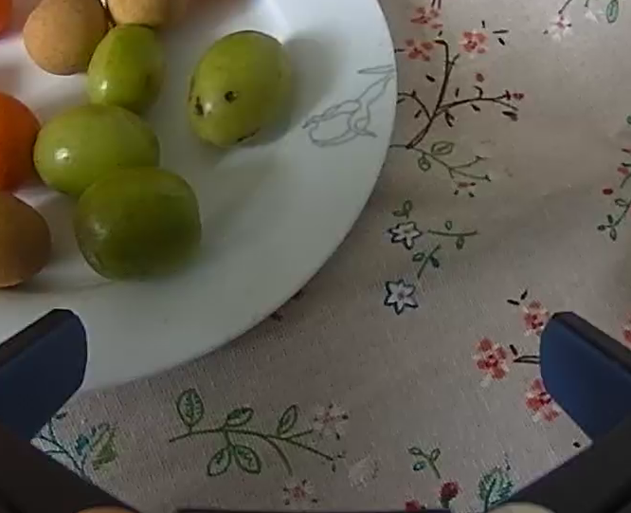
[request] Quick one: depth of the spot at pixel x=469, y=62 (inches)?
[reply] 9.1
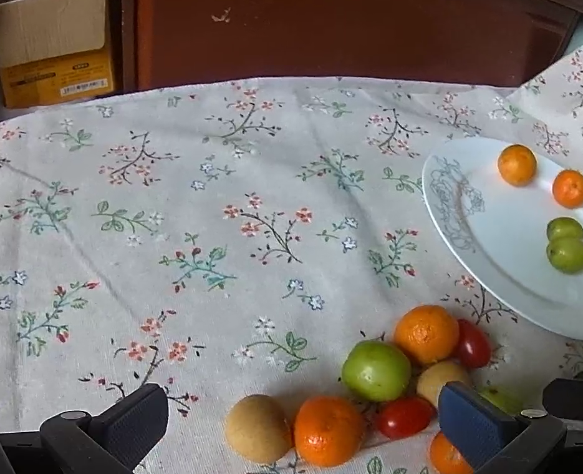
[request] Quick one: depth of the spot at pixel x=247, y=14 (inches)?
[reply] 13.0
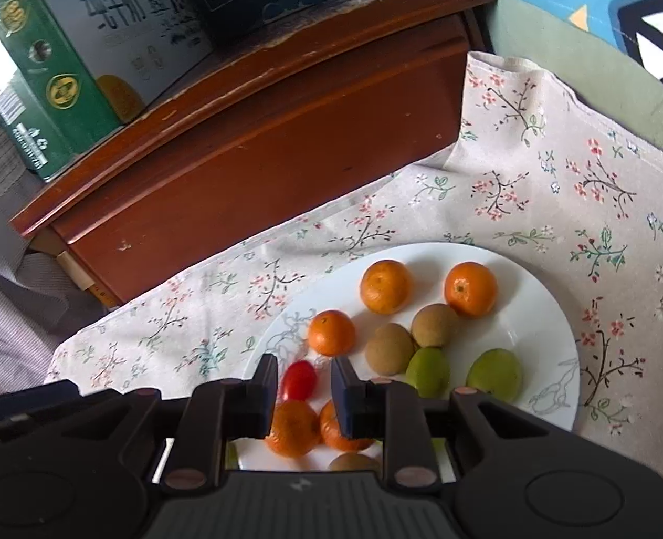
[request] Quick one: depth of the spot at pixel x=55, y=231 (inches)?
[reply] 13.0
